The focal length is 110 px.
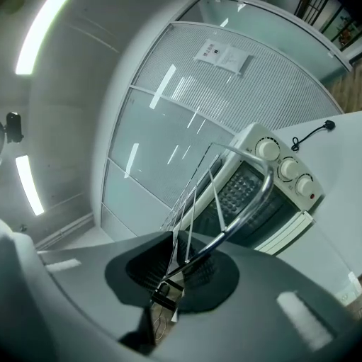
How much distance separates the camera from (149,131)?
109.5 cm

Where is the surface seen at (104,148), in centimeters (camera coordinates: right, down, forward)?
(-118.9, -50.7, 140.6)

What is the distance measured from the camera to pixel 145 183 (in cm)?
133.0

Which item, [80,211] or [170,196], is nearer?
[170,196]

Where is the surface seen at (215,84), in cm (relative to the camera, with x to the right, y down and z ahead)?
(31.8, -85.2, 73.6)

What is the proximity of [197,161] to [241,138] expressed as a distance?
82.8 centimetres

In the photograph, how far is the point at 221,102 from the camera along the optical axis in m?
0.781

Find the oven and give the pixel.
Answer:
(281, 176)

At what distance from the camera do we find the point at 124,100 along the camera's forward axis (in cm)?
105.9

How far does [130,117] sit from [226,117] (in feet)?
3.580

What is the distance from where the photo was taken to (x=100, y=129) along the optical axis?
132.6cm

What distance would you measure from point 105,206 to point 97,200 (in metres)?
0.293

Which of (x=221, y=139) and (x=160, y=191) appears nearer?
(x=221, y=139)

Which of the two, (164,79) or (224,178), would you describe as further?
(164,79)

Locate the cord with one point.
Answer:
[309, 134]

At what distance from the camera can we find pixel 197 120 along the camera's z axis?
900 millimetres

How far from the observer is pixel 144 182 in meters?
1.329

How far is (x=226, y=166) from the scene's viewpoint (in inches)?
8.25

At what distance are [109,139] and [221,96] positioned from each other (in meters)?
1.496
